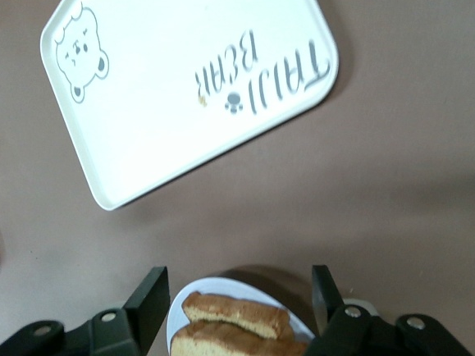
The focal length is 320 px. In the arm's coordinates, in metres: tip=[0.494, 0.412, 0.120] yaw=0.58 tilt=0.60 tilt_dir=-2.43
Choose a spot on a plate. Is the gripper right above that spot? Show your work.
Plate: pixel (216, 285)
Spot straight below the gripper: (328, 208)
Gap right in the image ≈ -0.096 m
Gap up in the image ≈ -0.084 m
Image right, in the arm's axes = (cos(yaw), sin(yaw)) = (cos(0.58), sin(0.58)) = (0.836, 0.548)
Image up, in the arm's axes = (-sin(yaw), cos(yaw)) = (-0.548, 0.836)
Move = gap right × image right + gap up × image up = -0.096 × (0.836, 0.548) + (-0.084) × (-0.548, 0.836) = (-0.034, -0.123) m
Target = tip + move = (0.494, 0.412) + (-0.034, -0.123) = (0.460, 0.289) m
Length of the move = √((-0.034)² + (-0.123)²) = 0.128 m
Lined up (within 0.02 m)? 0.128 ≥ 0.02, so no
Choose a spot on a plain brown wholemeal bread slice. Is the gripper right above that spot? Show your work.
Plain brown wholemeal bread slice: pixel (269, 321)
Spot straight below the gripper: (328, 208)
Gap right in the image ≈ -0.026 m
Gap up in the image ≈ -0.083 m
Image right, in the arm's axes = (cos(yaw), sin(yaw)) = (cos(0.58), sin(0.58)) = (0.836, 0.548)
Image up, in the arm's axes = (-sin(yaw), cos(yaw)) = (-0.548, 0.836)
Move = gap right × image right + gap up × image up = -0.026 × (0.836, 0.548) + (-0.083) × (-0.548, 0.836) = (0.024, -0.084) m
Target = tip + move = (0.494, 0.412) + (0.024, -0.084) = (0.518, 0.328) m
Length of the move = √(0.024² + (-0.084)²) = 0.087 m
Lined up (within 0.02 m)? 0.087 ≥ 0.02, so no
